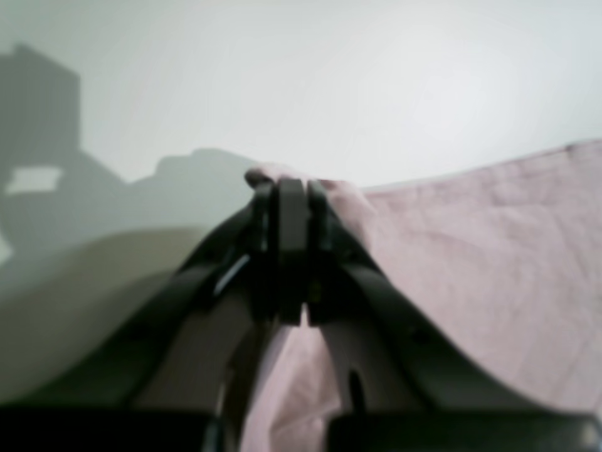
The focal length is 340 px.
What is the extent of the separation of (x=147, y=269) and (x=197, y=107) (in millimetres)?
79

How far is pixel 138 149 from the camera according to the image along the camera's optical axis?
0.495ft

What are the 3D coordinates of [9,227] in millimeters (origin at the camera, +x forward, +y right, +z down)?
(134, -120, 1)

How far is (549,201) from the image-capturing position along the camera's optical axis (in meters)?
0.23

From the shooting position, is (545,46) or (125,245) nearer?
(125,245)

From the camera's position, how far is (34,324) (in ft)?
0.45

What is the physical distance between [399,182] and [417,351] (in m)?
0.14

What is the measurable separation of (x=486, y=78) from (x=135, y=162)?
0.688 ft

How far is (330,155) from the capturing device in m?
0.18

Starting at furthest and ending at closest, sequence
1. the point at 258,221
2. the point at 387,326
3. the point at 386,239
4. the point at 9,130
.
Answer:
the point at 386,239 > the point at 9,130 > the point at 258,221 > the point at 387,326

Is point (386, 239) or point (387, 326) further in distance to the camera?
point (386, 239)

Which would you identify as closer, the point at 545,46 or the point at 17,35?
the point at 17,35

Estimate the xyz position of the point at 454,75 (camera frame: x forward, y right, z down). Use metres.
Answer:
(0.208, 0.092, -0.090)

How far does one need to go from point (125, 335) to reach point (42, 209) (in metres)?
0.11

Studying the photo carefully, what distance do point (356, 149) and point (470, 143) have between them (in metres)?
0.08

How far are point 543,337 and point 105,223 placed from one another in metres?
0.26

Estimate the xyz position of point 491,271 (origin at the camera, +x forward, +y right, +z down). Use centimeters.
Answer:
(21.0, 11.5, 2.8)

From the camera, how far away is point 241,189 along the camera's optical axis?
16.6 centimetres

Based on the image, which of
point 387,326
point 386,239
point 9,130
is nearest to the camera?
point 387,326

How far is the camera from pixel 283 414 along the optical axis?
15.6 cm

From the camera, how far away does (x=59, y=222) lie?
0.14 m

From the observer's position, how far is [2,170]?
0.440ft

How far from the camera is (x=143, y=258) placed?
5.90 inches
